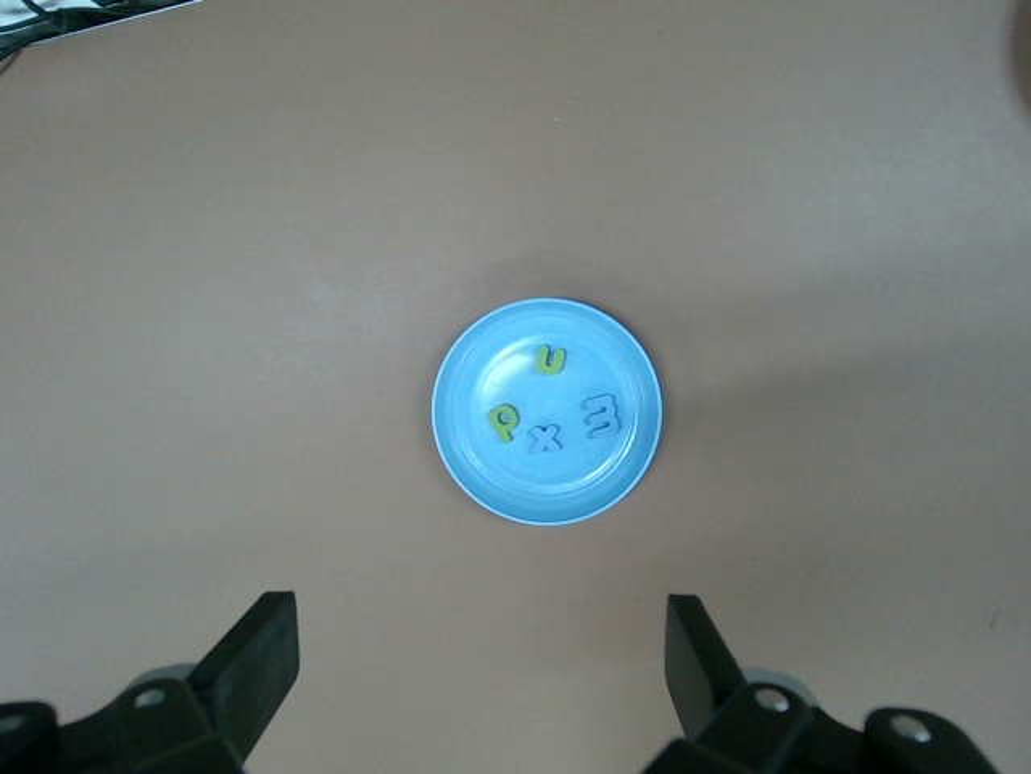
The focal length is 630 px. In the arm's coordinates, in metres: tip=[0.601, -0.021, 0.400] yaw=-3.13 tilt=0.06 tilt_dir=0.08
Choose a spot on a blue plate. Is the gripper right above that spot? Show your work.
Blue plate: at (545, 394)
Where the gripper would land: (535, 421)
Gap right in the picture ≈ 0.009 m
Gap up in the picture ≈ 0.025 m
Picture right, in the arm's axes = (cos(yaw), sin(yaw)) = (cos(-3.13), sin(-3.13)) = (-1.000, -0.012)
Picture up, in the arm's axes = (-sin(yaw), cos(yaw)) = (0.012, -1.000)
Move = gap right × picture right + gap up × picture up = 0.009 × (-1.000, -0.012) + 0.025 × (0.012, -1.000) = (-0.009, -0.025) m
New position = tip + move = (0.601, -0.021) + (-0.009, -0.025) = (0.592, -0.046) m
Length of the move = √((-0.009)² + (-0.025)²) = 0.027 m
Lined up (within 0.02 m)? 0.027 ≥ 0.02, so no
